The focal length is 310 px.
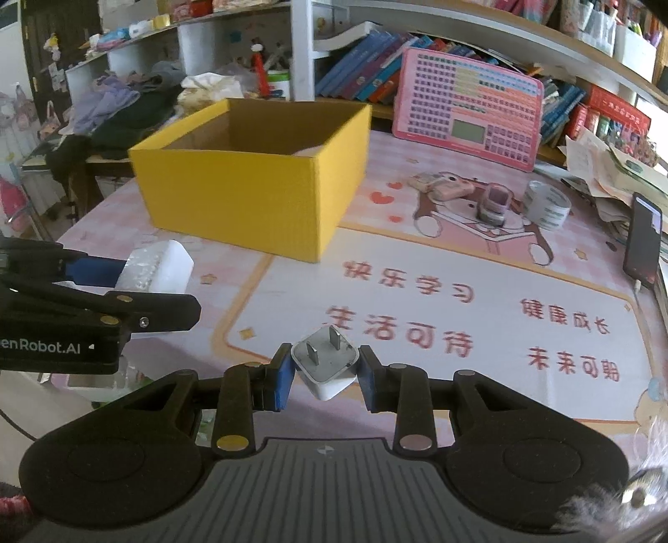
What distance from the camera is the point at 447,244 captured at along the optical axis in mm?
349

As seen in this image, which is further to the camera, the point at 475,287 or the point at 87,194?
the point at 87,194

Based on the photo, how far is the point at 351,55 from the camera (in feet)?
1.959

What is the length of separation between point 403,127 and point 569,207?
14.46 inches

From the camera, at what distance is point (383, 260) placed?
0.329 meters

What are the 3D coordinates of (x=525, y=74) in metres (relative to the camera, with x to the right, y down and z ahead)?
(0.429, -0.429, 0.449)

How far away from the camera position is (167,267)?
0.158m

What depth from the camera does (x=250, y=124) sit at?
451mm

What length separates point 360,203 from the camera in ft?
1.336

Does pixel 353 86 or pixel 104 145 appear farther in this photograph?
pixel 353 86

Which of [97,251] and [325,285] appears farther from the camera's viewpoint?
[97,251]

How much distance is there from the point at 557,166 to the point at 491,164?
0.185 meters

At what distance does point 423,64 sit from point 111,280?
0.664 metres

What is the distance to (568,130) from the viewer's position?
1.619 feet

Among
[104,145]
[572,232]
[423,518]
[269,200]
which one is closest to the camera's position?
[423,518]

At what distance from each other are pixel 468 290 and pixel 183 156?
0.323 m

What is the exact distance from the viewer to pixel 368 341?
0.850 ft

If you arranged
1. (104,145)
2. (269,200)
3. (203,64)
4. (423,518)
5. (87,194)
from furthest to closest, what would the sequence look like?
(203,64) > (87,194) > (104,145) > (269,200) > (423,518)

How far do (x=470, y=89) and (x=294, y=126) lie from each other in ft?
1.278

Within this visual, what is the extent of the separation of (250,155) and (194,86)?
47.5 cm

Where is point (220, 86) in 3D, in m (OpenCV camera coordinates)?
(-0.213, -0.399, 0.537)

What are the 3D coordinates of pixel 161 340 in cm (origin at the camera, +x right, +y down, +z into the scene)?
(-14.8, 5.7, 25.6)

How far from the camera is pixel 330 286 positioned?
0.302 meters
